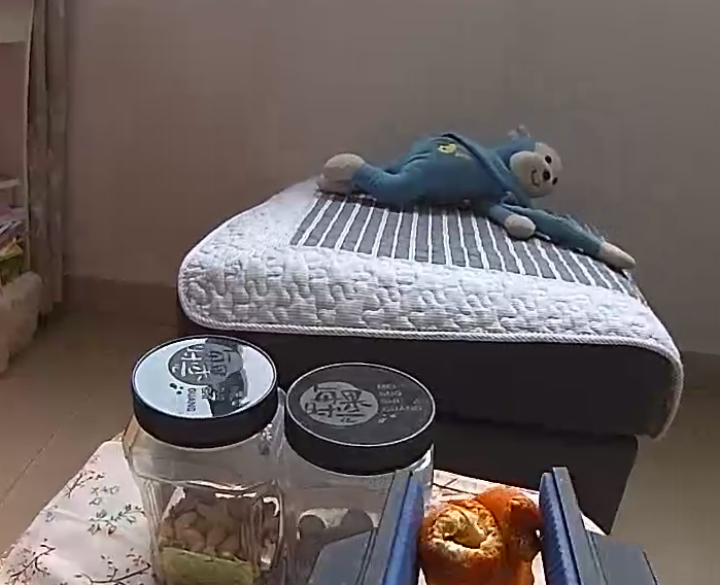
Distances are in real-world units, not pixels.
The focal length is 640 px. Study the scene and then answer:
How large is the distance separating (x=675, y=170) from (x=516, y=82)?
0.370 meters

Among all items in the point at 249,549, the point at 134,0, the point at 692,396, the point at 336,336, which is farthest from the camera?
the point at 692,396

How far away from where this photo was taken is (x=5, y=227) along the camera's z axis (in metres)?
1.134

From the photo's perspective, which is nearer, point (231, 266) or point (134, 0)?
point (231, 266)

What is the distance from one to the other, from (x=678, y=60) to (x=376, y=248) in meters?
0.788

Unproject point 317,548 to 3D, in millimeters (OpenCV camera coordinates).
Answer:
(-31, 159, 378)

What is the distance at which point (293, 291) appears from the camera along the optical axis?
2.230ft

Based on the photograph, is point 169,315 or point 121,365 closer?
point 121,365

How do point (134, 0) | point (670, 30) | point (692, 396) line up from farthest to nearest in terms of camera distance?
point (692, 396) > point (134, 0) > point (670, 30)

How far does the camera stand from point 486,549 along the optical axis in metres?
0.102

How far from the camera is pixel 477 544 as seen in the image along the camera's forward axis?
0.103 meters

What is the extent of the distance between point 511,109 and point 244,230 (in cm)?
62.5

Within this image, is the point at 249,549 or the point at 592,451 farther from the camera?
the point at 592,451

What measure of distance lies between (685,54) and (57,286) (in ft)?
4.592

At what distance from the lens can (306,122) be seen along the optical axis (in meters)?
1.219

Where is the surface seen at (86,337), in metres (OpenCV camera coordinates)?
(-0.603, 0.087, 1.298)

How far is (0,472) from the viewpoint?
0.876m

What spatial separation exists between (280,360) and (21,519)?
49.6 cm

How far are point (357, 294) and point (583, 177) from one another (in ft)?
2.352

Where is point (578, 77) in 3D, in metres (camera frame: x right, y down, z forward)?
(0.403, -0.420, 1.123)

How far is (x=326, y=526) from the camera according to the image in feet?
1.216

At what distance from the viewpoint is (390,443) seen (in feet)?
1.139

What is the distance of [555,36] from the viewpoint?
110.0cm
